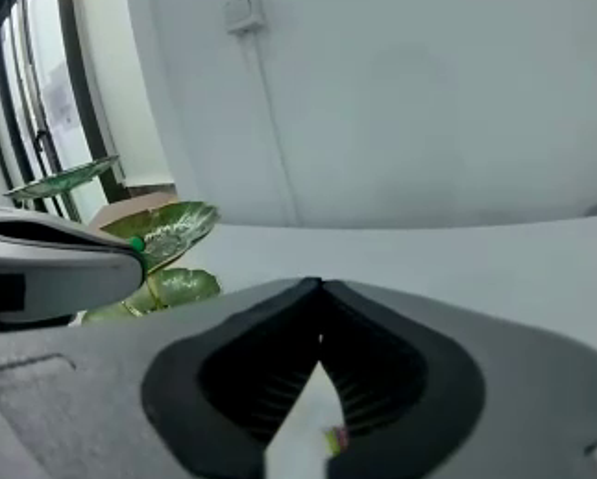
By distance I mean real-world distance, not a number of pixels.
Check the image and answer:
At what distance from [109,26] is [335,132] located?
1.358 meters

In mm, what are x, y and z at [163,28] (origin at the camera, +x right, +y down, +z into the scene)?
(-379, -528, 561)

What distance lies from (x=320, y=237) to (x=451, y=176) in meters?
0.300

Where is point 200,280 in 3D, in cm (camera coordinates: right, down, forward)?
(-15.5, 6.9, 45.5)

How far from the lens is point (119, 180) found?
57.76 inches

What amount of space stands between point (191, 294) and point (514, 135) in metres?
0.645

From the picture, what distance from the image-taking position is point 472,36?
1.176 feet

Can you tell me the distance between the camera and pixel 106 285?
13.1 centimetres

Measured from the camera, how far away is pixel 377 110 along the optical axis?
504 millimetres

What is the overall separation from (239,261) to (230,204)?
27.3 centimetres

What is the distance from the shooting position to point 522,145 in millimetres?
436

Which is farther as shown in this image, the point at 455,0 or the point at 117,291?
the point at 455,0

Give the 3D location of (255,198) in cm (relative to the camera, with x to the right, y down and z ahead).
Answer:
(-11.4, -10.4, 74.2)

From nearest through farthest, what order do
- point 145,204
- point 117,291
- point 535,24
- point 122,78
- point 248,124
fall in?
point 117,291, point 535,24, point 248,124, point 145,204, point 122,78

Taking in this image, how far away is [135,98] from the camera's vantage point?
1.128 metres

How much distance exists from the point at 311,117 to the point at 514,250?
46.4 centimetres

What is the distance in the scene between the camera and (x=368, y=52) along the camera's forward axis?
0.445 metres

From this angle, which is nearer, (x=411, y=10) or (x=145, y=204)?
(x=411, y=10)

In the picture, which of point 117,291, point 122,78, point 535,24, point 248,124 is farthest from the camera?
point 122,78

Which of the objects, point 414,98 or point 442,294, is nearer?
point 442,294

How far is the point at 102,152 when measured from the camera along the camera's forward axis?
136.2 cm

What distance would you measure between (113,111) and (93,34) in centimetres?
45.5

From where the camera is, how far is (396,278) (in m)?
0.413
